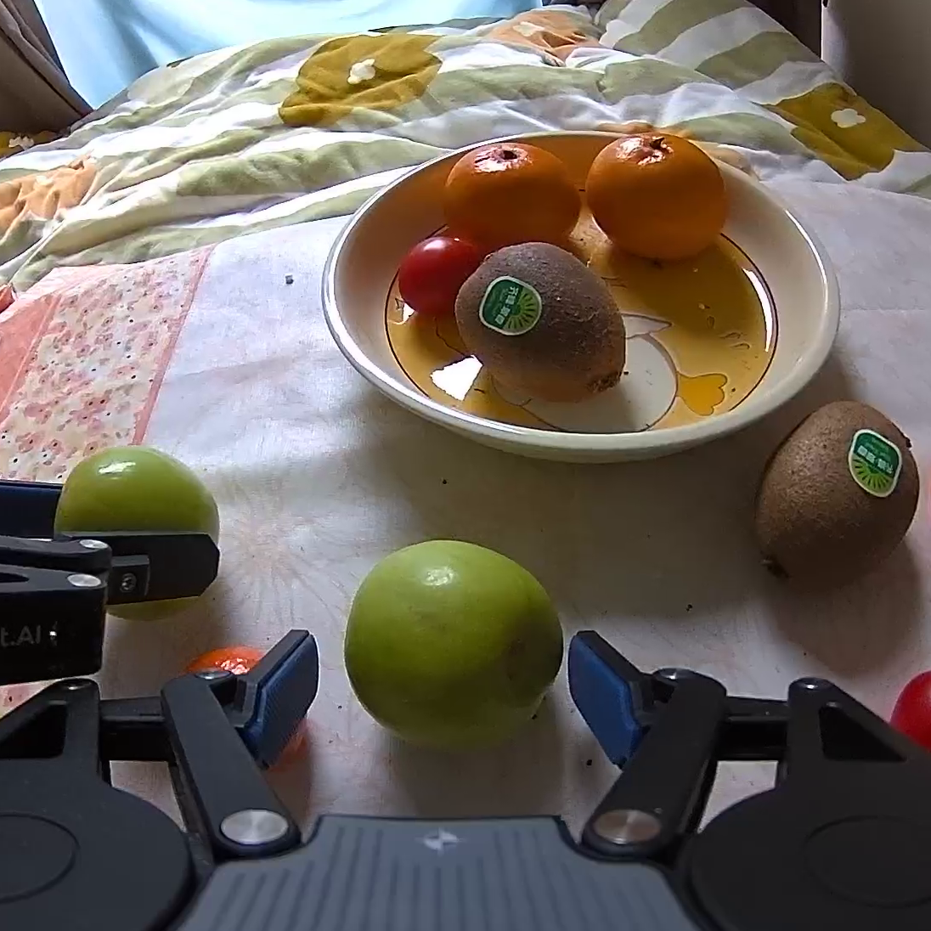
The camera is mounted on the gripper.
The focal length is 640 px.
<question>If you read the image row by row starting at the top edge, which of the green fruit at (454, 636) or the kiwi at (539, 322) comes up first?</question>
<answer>The kiwi</answer>
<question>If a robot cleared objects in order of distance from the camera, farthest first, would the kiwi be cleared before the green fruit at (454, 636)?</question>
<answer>Yes</answer>
